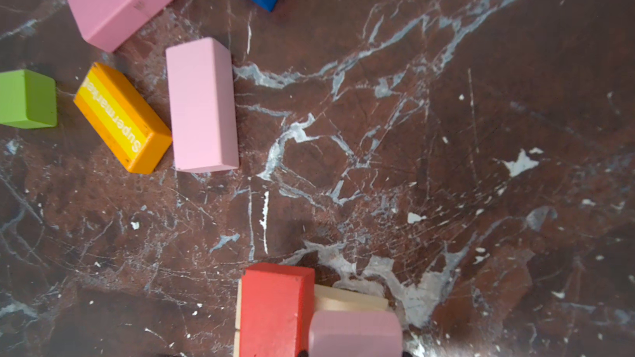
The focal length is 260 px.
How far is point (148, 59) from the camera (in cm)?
15.9
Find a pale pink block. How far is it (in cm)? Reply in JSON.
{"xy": [354, 340], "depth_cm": 8.6}
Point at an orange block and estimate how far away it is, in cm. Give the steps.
Pixel: (126, 121)
Endpoints: (100, 136), (144, 100)
Size in the image = √((144 - 100)² + (136 - 100)²) = 57 px
True size ≈ 3.1 cm
Distance from the camera = focal length · true size / size in the image = 260 · 3.1 / 57 = 14.1 cm
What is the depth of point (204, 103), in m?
0.13
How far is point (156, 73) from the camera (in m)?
0.16
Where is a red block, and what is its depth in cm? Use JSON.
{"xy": [276, 286], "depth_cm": 11.4}
